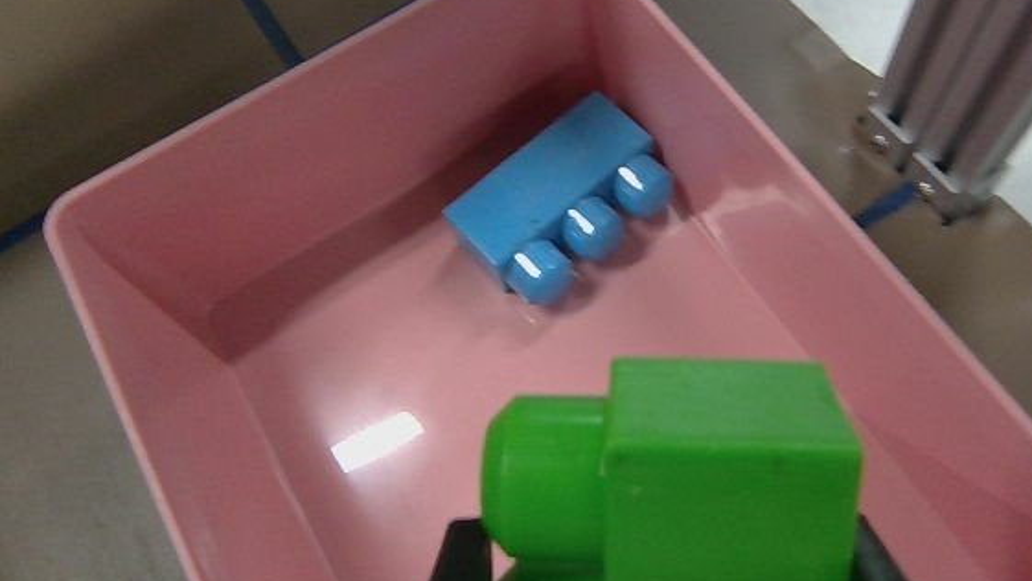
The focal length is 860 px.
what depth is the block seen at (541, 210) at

0.380m.

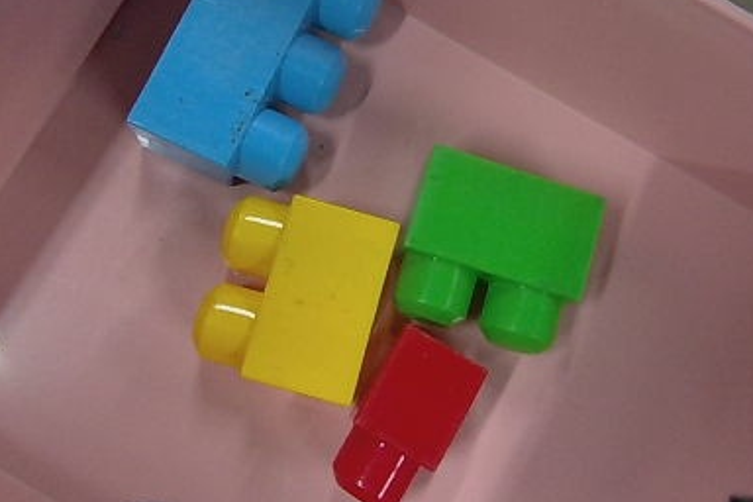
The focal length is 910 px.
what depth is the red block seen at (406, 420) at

0.298m.

